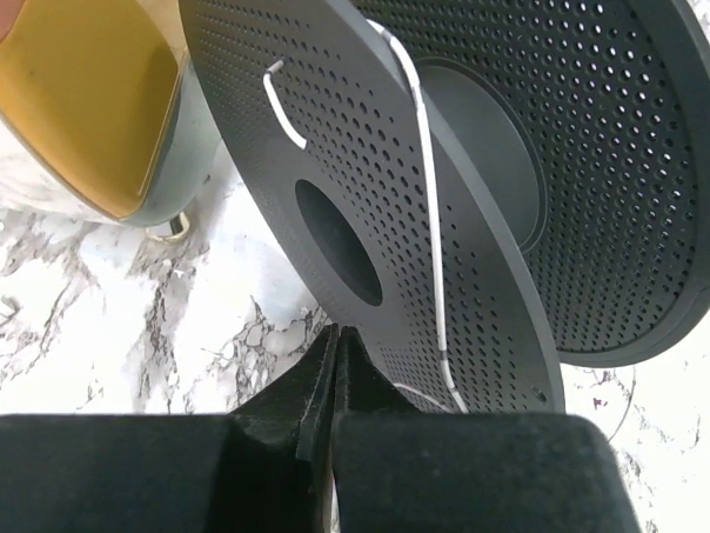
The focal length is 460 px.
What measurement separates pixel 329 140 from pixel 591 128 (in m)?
0.07

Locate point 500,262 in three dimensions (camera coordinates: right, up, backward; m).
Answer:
(0.026, 0.001, -0.083)

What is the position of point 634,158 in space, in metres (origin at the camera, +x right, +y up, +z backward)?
(0.076, 0.029, -0.123)

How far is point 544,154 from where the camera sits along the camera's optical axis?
148 millimetres

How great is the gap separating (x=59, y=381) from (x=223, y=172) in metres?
0.15

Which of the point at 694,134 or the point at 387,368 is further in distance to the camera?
the point at 387,368

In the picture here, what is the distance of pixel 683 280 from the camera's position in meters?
0.13

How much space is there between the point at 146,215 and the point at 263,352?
10.3cm

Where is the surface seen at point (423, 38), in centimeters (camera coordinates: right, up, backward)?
(2.4, 8.0, -16.2)

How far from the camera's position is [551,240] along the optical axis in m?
0.17

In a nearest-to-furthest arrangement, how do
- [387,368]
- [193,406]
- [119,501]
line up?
[119,501], [387,368], [193,406]

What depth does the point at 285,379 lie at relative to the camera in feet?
0.32

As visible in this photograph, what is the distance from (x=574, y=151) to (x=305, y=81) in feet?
0.27

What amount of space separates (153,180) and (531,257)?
151 millimetres

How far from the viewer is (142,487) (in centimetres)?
3.0

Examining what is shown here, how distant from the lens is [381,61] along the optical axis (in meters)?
0.08

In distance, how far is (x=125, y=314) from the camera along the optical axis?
256 mm

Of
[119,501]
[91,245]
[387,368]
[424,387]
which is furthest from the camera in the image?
[91,245]

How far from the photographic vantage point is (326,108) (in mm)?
106

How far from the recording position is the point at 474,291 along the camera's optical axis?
0.10 m

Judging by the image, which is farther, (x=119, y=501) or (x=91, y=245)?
(x=91, y=245)

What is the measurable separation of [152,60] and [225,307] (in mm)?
137

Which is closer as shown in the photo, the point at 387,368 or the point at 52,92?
the point at 52,92
